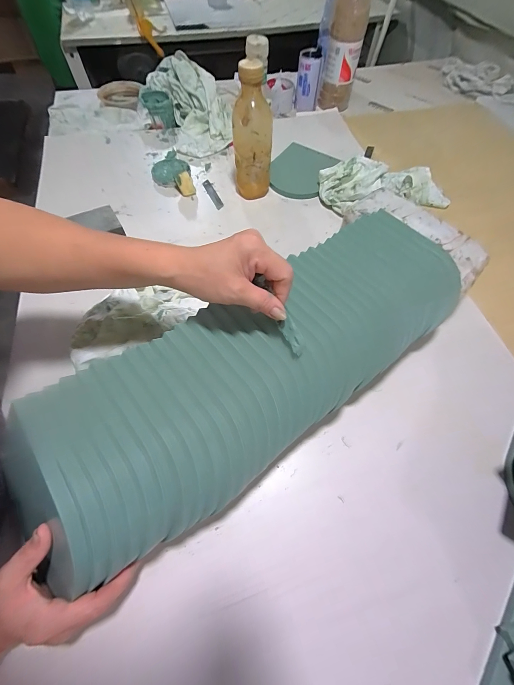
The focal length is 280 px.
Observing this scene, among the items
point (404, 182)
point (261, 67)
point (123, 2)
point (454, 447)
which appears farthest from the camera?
point (123, 2)

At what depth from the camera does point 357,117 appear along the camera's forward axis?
0.811 metres

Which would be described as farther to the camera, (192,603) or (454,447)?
(454,447)

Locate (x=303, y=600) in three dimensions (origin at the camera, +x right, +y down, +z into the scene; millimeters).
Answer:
(50, 276, 303)

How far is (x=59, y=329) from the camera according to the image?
44.7cm

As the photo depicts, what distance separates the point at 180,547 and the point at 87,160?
812 mm

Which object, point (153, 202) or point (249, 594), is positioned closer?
point (249, 594)

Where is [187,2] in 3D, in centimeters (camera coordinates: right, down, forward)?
(-30.5, -148.8, 123.8)

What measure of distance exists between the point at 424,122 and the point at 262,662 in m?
1.125

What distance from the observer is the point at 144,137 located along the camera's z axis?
0.708 m

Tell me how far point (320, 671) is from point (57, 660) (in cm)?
25.7

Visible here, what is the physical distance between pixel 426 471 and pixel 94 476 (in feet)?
1.271

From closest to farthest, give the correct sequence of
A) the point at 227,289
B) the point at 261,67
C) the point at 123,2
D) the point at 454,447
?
the point at 227,289
the point at 454,447
the point at 261,67
the point at 123,2

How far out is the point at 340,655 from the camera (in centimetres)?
28.5

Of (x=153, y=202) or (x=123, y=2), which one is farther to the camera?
(x=123, y=2)

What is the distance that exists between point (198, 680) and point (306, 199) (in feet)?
2.433

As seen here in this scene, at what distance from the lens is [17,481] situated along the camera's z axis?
1.046 ft

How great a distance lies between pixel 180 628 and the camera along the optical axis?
0.956ft

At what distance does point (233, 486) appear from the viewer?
0.907 ft

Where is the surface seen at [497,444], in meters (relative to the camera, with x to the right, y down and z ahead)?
(0.324, 0.138, 0.383)

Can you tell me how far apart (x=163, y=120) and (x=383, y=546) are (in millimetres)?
955

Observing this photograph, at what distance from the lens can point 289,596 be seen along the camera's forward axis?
0.303 m

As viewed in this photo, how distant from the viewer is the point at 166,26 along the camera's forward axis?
41.59 inches
